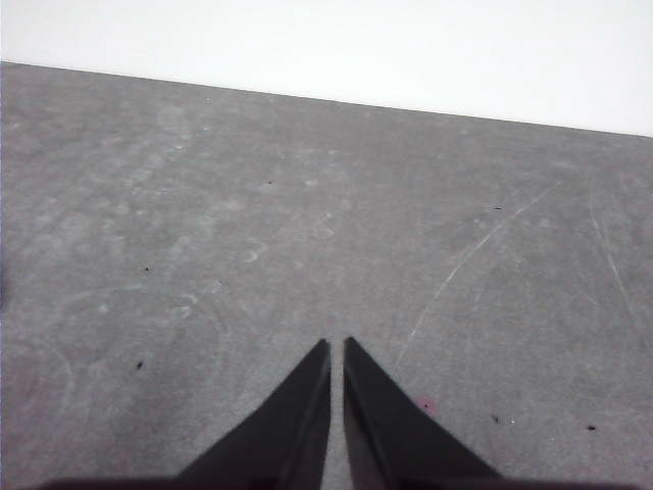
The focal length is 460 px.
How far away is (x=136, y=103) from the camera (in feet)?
1.950

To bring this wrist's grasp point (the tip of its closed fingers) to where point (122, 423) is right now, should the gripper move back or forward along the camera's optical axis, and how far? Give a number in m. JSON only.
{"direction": "forward", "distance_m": 0.101}

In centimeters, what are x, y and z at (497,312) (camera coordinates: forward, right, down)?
(32.2, 11.3, 4.8)

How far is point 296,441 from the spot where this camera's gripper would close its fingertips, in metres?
0.048

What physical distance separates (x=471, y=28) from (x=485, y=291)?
43.0cm

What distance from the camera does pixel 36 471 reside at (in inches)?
7.89

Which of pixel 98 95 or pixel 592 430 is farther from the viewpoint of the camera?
pixel 98 95

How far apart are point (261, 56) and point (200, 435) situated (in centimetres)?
56.4

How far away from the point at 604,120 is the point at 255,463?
2.483 feet

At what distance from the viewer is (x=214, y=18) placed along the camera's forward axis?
633mm

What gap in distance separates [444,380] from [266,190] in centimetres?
24.9

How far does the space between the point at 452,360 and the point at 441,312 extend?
0.140 ft

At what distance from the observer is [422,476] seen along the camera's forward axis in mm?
66

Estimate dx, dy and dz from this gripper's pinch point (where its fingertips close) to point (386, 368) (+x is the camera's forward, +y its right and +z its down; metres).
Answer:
(0.148, 0.029, 0.044)

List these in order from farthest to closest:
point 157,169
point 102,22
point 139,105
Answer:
point 102,22 → point 139,105 → point 157,169

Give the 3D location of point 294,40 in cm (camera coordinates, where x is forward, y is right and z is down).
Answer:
(64.1, -5.6, -28.2)

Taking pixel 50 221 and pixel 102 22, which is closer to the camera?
pixel 50 221

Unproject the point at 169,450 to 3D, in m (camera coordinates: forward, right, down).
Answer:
(0.216, -0.077, 0.097)

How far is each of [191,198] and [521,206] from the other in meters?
0.318

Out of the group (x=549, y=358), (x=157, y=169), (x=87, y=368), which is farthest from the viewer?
(x=157, y=169)

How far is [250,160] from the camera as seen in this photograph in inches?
19.19

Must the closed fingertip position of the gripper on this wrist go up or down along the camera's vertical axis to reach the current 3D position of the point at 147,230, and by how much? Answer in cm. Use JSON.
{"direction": "up", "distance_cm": 4.0}

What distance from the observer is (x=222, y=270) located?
13.03 inches

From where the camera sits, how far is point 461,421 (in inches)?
9.69

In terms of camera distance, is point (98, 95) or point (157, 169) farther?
point (98, 95)

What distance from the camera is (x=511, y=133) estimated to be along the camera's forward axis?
0.646m

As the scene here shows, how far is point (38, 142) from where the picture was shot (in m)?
0.470
